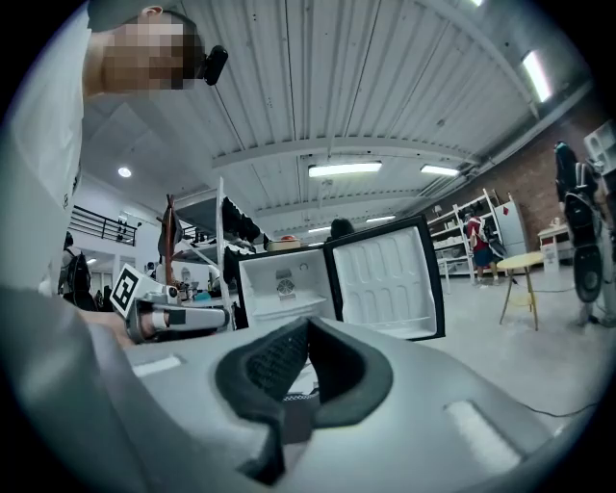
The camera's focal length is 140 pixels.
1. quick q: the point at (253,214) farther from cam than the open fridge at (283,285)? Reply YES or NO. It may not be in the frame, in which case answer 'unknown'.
YES
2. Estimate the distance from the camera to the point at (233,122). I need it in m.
Around 1.31 metres
